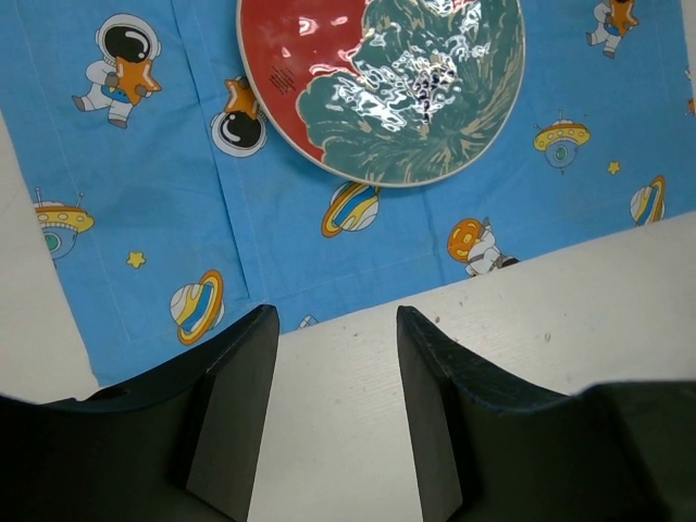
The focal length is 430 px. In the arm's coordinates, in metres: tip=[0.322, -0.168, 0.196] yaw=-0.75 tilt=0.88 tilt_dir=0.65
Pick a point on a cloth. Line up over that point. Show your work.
Cloth: at (182, 218)
Spot straight below the gripper: (295, 281)
Offset right in the image ≈ -0.081 m
Offset up in the image ≈ 0.047 m
Image right, in the arm's axes = (cos(yaw), sin(yaw)) = (cos(-0.75), sin(-0.75)) = (0.732, -0.682)
Image up, in the arm's axes = (-sin(yaw), cos(yaw)) = (0.682, 0.732)
Move = offset right × image right + offset up × image up = -0.081 × (0.732, -0.682) + 0.047 × (0.682, 0.732) = (-0.027, 0.090) m
Goal = tip + move = (0.322, -0.168) + (-0.027, 0.090) = (0.295, -0.078) m
Length of the move = √((-0.027)² + 0.090²) = 0.094 m
Lined up before the move (within 0.02 m)? 0.094 ≥ 0.02, so no
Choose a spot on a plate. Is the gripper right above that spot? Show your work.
Plate: at (393, 92)
Spot straight below the gripper: (295, 281)
Offset right in the image ≈ 0.074 m
Offset up in the image ≈ 0.145 m
Image right, in the arm's axes = (cos(yaw), sin(yaw)) = (cos(-0.75), sin(-0.75)) = (0.732, -0.682)
Image up, in the arm's axes = (-sin(yaw), cos(yaw)) = (0.682, 0.732)
Move = offset right × image right + offset up × image up = 0.074 × (0.732, -0.682) + 0.145 × (0.682, 0.732) = (0.153, 0.056) m
Goal = tip + move = (0.322, -0.168) + (0.153, 0.056) = (0.475, -0.112) m
Length of the move = √(0.153² + 0.056²) = 0.163 m
Lined up (within 0.02 m)? 0.163 ≥ 0.02, so no
